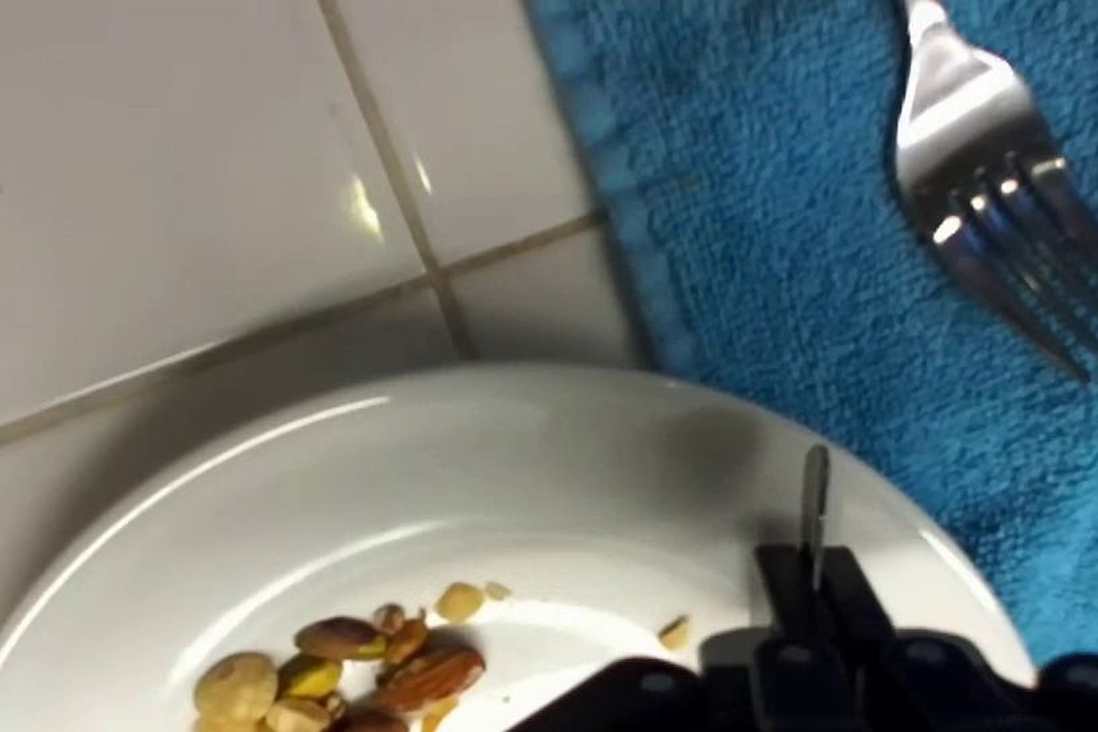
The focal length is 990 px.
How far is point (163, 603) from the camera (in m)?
0.167
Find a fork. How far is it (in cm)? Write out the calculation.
Position in the image: (1005, 220)
Edges: (911, 54), (1087, 353)
Size in the image = √((1087 − 911)² + (353 − 54)²) = 347 px
True size ≈ 6.4 cm
Distance = focal length × true size / size in the image = 990 × 6.4 / 347 = 18.3 cm
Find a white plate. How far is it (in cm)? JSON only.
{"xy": [591, 487], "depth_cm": 17.2}
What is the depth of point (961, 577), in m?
0.180
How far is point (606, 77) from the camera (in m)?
0.173
